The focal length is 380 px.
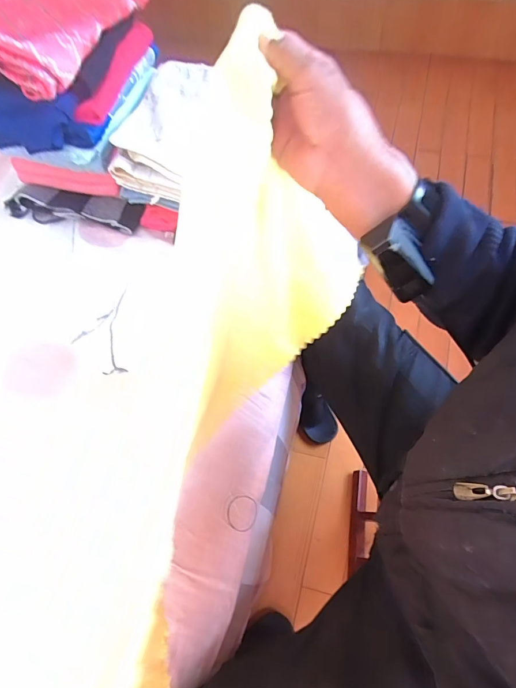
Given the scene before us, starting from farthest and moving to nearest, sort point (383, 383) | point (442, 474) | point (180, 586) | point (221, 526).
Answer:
point (383, 383), point (221, 526), point (180, 586), point (442, 474)

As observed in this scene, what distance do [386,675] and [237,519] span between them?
23.4cm

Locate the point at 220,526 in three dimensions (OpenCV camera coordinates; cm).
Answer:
(-4.7, 23.3, 45.1)

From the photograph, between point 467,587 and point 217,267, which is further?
point 217,267

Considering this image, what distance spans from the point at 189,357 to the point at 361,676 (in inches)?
16.12

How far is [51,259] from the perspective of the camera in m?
0.67

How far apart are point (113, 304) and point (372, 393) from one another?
0.41 meters

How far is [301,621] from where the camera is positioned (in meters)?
0.71

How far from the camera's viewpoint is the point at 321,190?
0.34 meters

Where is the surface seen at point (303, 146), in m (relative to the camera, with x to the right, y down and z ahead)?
(0.040, -0.158, 0.337)

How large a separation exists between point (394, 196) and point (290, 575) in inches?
31.58

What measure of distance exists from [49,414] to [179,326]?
212mm

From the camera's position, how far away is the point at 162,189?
588 mm

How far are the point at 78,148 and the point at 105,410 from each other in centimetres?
39.0

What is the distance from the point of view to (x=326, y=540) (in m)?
0.82

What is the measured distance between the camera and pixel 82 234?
68.7 centimetres

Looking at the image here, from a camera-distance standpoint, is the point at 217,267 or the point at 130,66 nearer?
the point at 217,267

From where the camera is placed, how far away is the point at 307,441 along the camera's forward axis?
93.1 centimetres

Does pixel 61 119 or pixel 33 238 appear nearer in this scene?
pixel 61 119

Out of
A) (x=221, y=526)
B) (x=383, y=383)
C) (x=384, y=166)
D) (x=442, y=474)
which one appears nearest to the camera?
(x=442, y=474)

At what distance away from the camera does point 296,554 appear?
817 millimetres

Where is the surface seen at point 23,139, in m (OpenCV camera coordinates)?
(-0.327, -0.278, 0.609)

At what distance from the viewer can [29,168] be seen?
0.69 metres
